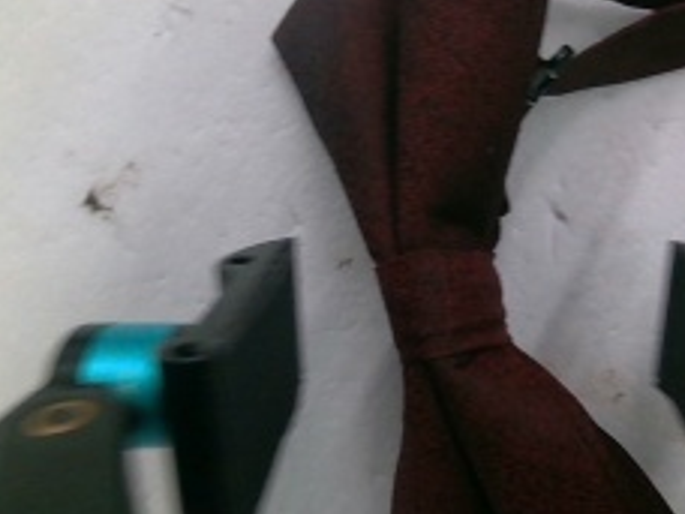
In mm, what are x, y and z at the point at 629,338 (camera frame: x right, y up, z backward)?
(53, -15, -115)

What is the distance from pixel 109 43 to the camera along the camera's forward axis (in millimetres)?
136

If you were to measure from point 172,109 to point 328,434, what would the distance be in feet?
0.229

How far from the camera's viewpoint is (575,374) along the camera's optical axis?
11.6cm

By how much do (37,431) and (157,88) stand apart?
88 mm

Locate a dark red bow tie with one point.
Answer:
(443,269)

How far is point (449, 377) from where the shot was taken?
0.085 meters

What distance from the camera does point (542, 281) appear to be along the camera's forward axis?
0.388 ft

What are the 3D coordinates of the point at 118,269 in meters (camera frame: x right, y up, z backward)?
(-0.042, -0.002, -0.131)

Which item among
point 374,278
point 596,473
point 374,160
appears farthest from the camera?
point 374,278

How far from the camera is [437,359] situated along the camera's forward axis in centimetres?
8.7

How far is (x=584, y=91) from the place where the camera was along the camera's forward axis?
0.394 feet

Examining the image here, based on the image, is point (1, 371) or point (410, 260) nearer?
point (410, 260)

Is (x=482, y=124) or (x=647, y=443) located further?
(x=647, y=443)

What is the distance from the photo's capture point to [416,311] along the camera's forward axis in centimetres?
9.2

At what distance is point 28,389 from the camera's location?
0.433 feet

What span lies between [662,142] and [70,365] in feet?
0.343

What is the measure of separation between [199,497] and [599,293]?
82mm
